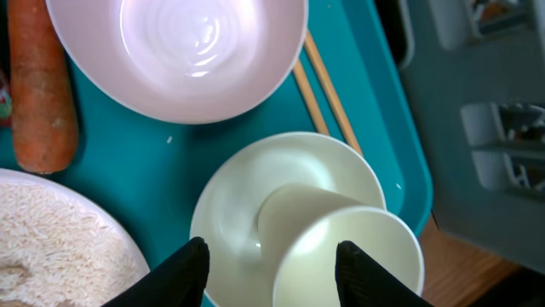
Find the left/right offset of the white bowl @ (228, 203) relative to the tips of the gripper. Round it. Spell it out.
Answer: Left: three centimetres
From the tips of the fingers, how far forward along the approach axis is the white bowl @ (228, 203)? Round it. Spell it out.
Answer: Eight centimetres
